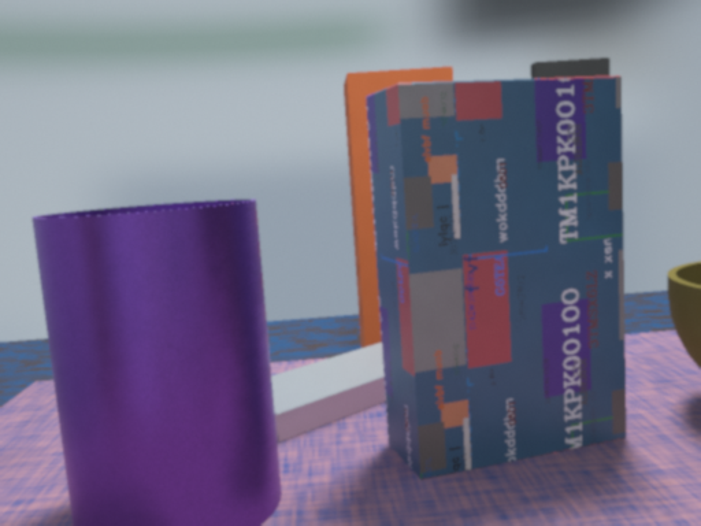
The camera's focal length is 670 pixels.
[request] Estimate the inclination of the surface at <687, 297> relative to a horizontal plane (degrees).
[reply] 89
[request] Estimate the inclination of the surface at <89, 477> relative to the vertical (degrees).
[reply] 0
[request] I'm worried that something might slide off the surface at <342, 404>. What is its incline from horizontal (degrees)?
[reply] 90
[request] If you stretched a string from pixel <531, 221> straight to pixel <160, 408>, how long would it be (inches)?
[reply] 8
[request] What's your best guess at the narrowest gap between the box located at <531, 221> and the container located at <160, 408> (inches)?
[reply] 3
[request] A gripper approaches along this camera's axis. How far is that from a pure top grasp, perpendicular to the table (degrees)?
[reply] 82
